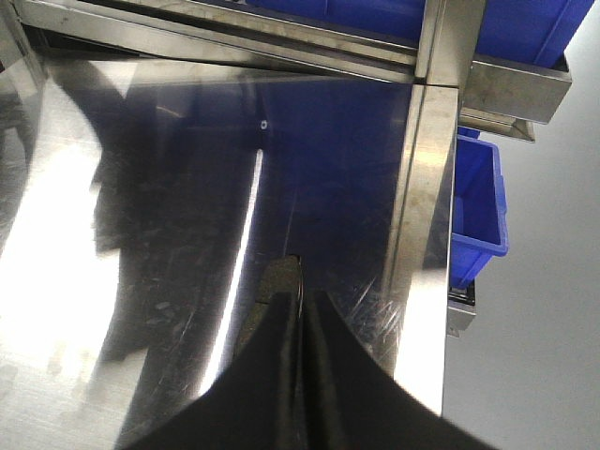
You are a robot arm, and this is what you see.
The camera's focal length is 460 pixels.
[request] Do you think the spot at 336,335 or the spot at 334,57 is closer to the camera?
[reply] the spot at 336,335
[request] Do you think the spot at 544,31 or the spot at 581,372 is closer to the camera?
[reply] the spot at 544,31
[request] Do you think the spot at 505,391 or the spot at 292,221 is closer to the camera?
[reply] the spot at 292,221
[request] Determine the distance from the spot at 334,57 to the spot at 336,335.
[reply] approximately 58.4 cm
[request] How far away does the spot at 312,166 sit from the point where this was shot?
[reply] approximately 48.1 cm
